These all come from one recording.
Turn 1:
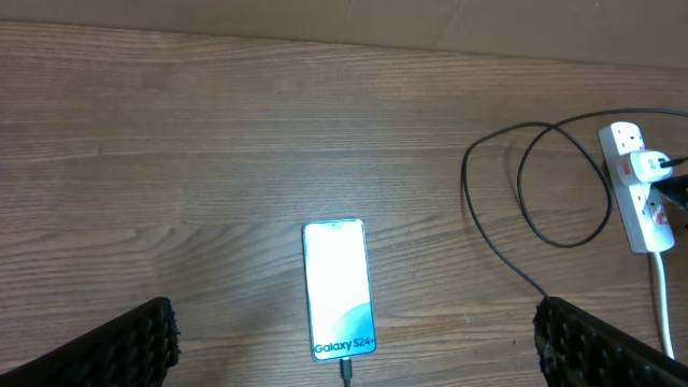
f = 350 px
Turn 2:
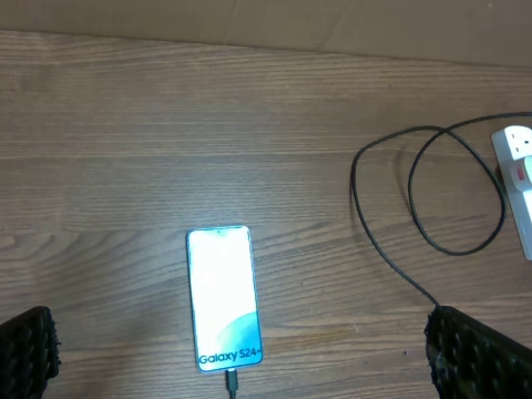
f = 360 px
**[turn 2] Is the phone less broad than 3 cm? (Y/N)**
N

